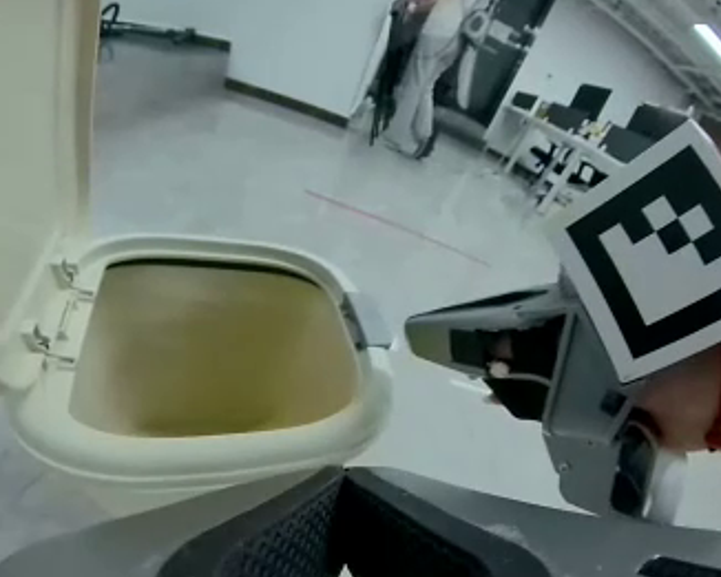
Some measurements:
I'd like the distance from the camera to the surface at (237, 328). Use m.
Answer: About 0.354 meters.
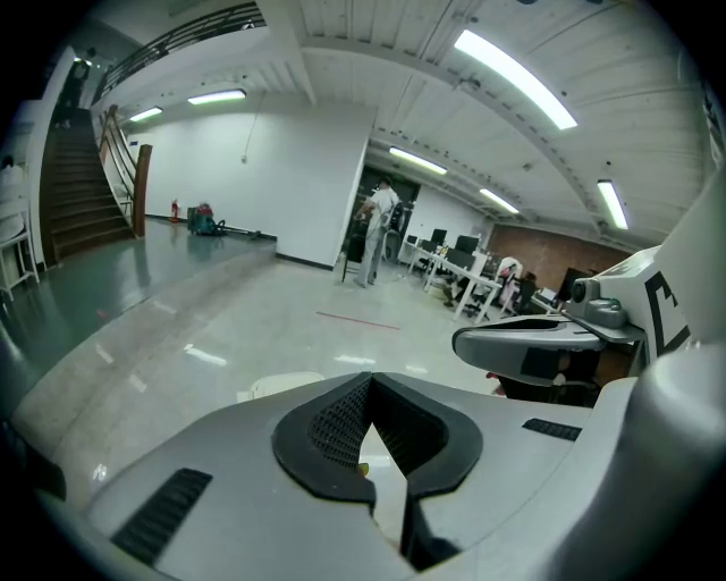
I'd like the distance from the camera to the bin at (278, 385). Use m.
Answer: About 0.481 meters.
